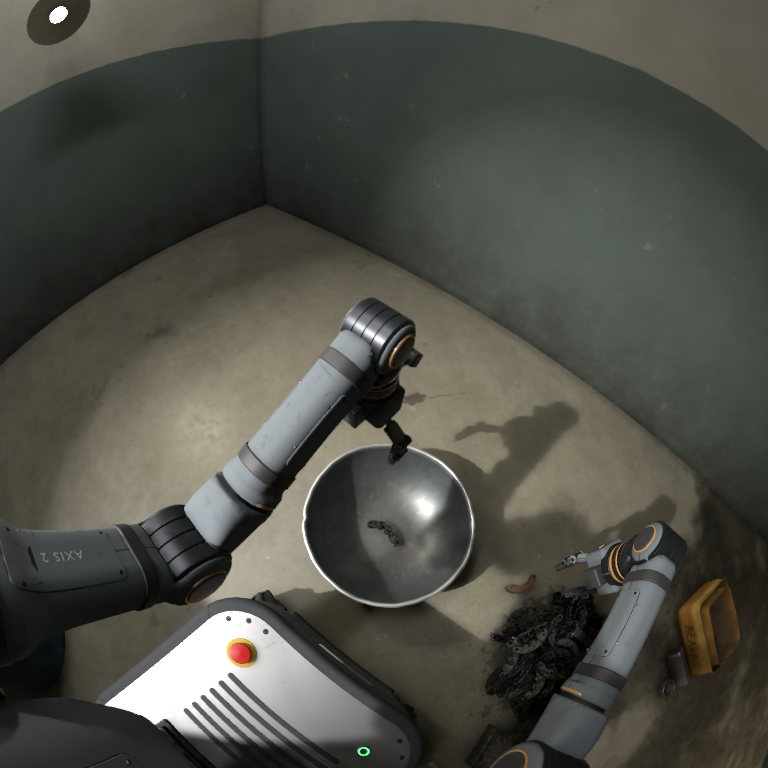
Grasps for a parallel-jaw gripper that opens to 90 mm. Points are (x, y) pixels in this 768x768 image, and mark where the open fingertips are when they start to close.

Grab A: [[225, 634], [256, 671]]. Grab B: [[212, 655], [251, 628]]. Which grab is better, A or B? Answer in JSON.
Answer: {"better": "A", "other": "slips"}

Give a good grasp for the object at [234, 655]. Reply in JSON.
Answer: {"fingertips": [[231, 636], [250, 670]]}

